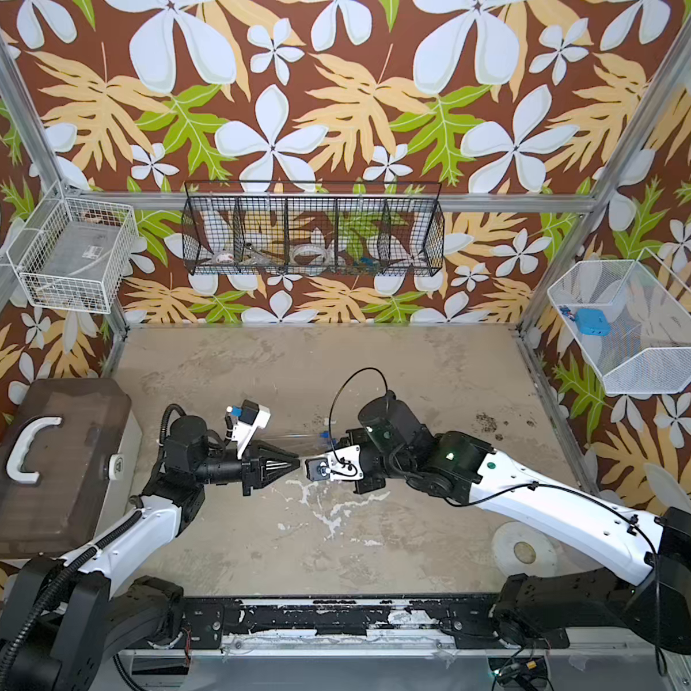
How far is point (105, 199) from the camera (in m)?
0.931
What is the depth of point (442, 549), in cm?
84.7
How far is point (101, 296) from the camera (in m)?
0.799
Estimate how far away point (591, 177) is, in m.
0.929
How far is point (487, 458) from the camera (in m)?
0.522
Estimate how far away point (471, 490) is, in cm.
51.0
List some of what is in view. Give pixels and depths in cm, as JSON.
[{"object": "white mesh basket", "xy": [644, 331], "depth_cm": 82.3}, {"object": "black wire basket", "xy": [238, 228], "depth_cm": 98.8}, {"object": "blue object in basket", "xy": [590, 321], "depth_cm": 87.1}, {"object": "brown plastic case", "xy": [60, 442], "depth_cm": 77.8}, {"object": "black base rail", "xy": [223, 622], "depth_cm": 76.0}, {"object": "white wire basket", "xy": [73, 254], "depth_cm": 87.2}]
